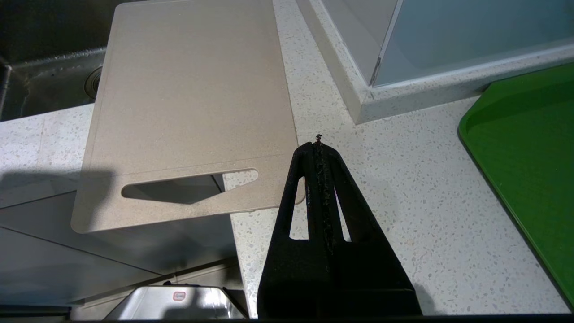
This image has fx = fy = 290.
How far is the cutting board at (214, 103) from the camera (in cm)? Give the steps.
True span ≈ 24.9 cm
Endpoints: (92, 119), (288, 94)
Span in the image = sqrt((288 - 92)^2 + (119 - 94)^2) = 198 px
Depth = focal length * true span / span in the image = 290 * 24.9 / 198 = 36.5 cm
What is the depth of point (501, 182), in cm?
31.6
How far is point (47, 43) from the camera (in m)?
0.666
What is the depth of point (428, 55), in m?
0.299
